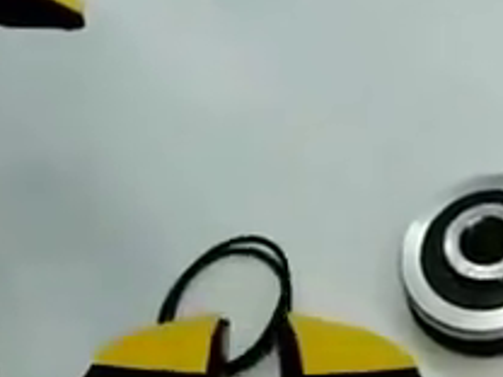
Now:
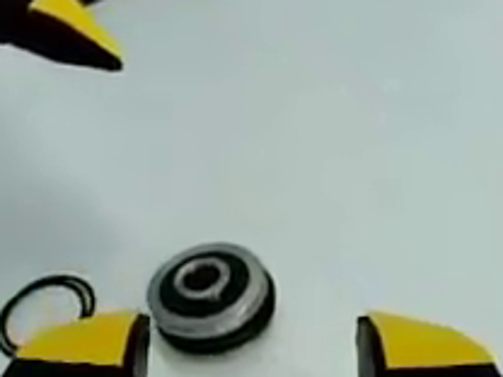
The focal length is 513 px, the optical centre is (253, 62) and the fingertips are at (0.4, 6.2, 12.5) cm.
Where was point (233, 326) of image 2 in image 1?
out of view
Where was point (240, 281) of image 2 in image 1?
out of view
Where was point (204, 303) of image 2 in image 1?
[494, 289]
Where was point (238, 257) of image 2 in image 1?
out of view
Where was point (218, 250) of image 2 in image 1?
[490, 191]
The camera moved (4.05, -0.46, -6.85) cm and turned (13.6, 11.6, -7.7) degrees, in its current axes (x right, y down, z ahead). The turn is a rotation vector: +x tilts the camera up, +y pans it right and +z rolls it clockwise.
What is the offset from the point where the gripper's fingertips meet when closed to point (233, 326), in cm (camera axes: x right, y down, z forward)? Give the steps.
In image 1: out of view, so can't triangulate
Depth: about 14.7 cm
Right of the camera: about -0.6 cm
Down from the camera: about 8.3 cm
From the fingertips = (right, down, depth) - fingertips = (-0.6, 8.3, 14.7) - (0.4, 6.2, 12.5) = (-1.0, 2.1, 2.2) cm
Between the fingers? no
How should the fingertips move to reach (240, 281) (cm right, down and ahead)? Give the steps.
In image 1: out of view, so can't triangulate
Depth: about 15.9 cm
Right of the camera: about -0.4 cm
Down from the camera: about 7.2 cm
From the fingertips = (right, down, depth) - fingertips = (-0.4, 7.2, 15.9) - (0.4, 6.2, 12.5) = (-0.8, 1.0, 3.4) cm
Between the fingers? no
